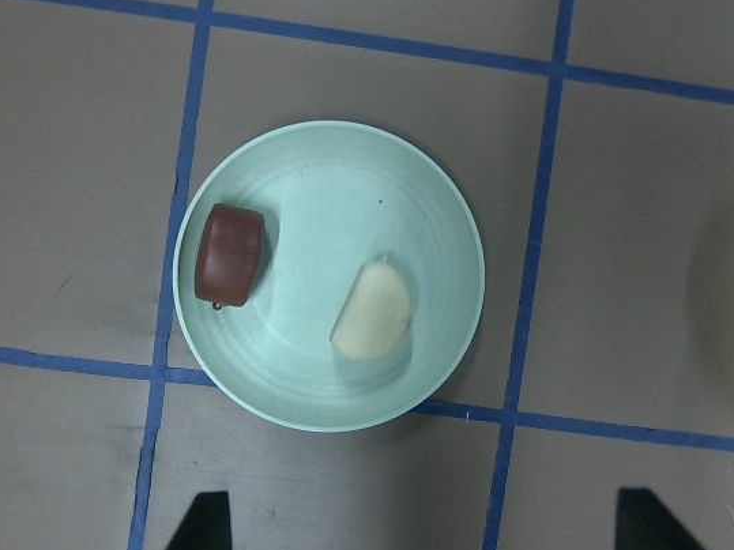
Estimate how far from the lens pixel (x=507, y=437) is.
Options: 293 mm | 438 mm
438 mm
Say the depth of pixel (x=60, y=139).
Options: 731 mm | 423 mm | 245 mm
423 mm
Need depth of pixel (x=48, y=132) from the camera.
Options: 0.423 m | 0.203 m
0.423 m
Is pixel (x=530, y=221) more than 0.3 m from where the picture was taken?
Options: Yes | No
Yes
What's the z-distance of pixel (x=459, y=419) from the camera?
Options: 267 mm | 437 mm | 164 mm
437 mm
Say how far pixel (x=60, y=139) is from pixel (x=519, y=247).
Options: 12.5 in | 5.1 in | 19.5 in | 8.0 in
12.5 in
